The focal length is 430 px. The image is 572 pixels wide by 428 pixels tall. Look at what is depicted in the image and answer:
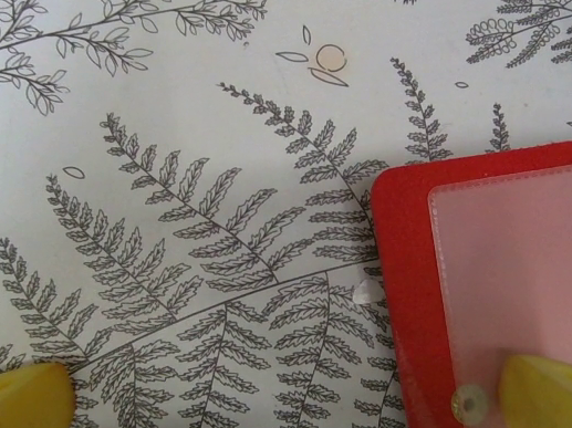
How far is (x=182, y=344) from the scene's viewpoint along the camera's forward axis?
9.7cm

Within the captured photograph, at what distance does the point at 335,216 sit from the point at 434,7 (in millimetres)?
60

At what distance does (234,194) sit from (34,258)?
0.158 feet

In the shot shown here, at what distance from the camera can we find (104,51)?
10.5 cm

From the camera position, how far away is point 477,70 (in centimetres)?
11.1

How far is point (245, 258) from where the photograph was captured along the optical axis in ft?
0.330

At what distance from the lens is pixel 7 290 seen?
96 millimetres

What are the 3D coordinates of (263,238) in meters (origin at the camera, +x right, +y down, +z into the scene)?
(-0.005, 0.006, 0.102)

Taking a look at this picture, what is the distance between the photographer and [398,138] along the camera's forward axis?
107 mm

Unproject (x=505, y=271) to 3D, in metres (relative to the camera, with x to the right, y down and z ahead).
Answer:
(0.049, 0.013, 0.098)

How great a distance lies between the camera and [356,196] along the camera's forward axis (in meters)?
0.104

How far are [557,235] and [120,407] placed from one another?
0.352 feet

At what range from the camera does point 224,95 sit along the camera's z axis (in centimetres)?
10.5

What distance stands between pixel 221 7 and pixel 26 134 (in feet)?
0.187

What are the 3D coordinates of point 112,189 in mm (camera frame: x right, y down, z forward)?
(-41, -6, 101)

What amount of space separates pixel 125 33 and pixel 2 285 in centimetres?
6.7

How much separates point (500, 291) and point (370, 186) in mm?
38

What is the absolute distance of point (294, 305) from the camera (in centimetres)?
10.0
